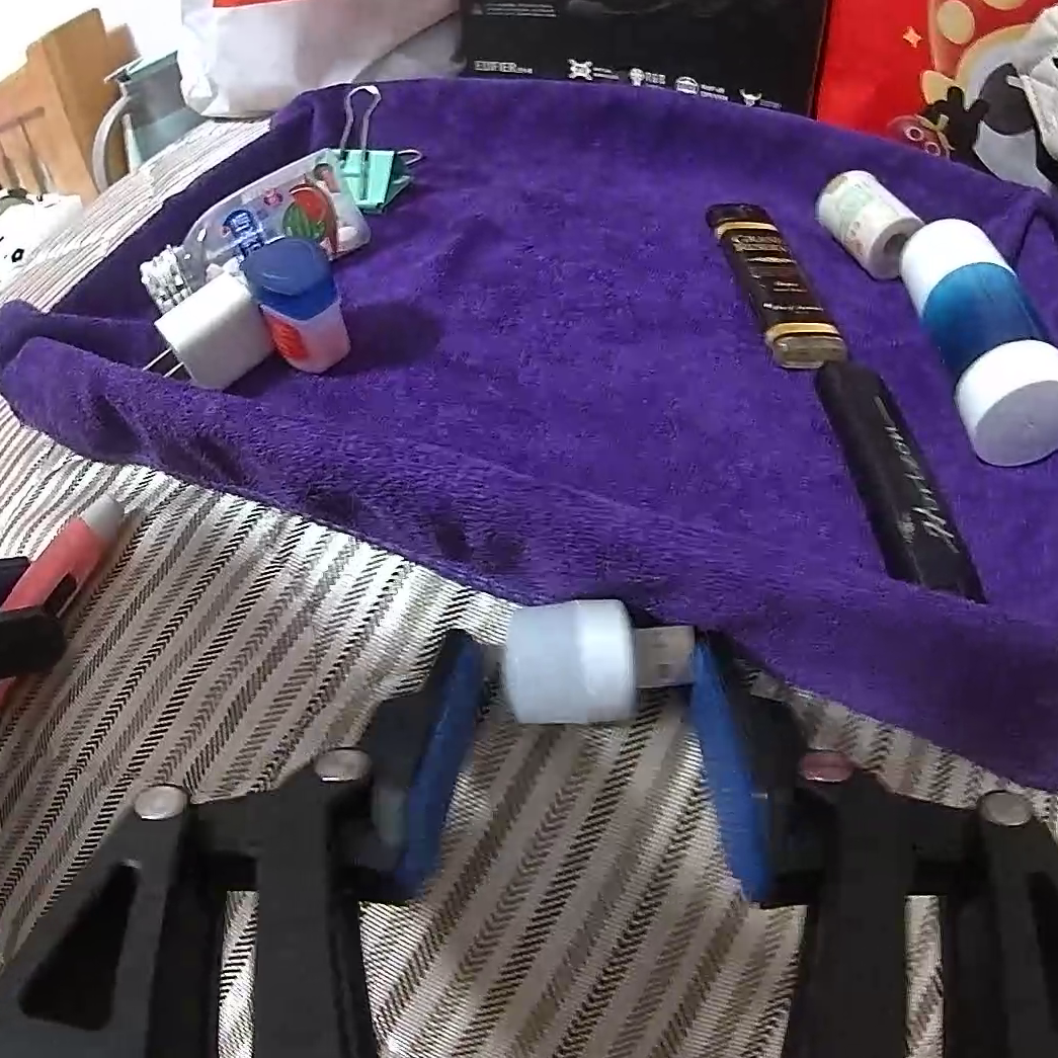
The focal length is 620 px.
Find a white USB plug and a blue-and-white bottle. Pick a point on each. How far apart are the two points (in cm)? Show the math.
White USB plug: at (572, 661), depth: about 10.5 cm
Blue-and-white bottle: at (977, 327), depth: about 13.7 cm
Difference in the image plane: about 12.8 cm
Depth difference = 13.7 - 10.5 = 3.2 cm
Distance = sqrt(difference in the image plane^2 + depth difference^2) = sqrt(12.8^2 + 3.2^2) = 13.2 cm
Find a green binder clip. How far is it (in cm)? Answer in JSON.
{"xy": [380, 175], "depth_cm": 21.9}
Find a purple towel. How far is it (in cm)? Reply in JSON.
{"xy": [572, 307], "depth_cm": 18.3}
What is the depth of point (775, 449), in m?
0.150
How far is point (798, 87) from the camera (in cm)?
25.1
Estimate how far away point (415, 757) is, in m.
0.080
